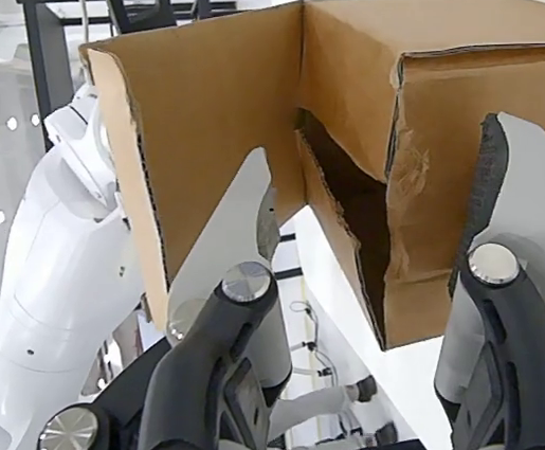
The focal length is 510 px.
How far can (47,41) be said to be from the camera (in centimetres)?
123.4

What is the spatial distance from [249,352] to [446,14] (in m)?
0.104

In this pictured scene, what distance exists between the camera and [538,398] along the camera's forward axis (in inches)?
2.62

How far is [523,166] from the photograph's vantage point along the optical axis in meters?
0.093

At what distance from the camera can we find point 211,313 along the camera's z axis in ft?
0.290

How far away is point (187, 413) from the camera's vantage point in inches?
2.90

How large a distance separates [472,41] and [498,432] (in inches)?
3.17

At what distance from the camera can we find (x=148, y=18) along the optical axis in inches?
11.13

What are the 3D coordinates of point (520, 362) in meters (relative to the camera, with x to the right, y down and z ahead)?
(0.034, 0.021, 0.071)

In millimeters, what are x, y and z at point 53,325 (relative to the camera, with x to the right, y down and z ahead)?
(-142, 65, 373)

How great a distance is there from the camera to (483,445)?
7.4 cm

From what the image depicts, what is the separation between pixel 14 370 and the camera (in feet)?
1.286

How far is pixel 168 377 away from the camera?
3.15 inches

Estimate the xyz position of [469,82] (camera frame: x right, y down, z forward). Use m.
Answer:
(0.040, -0.030, 0.104)
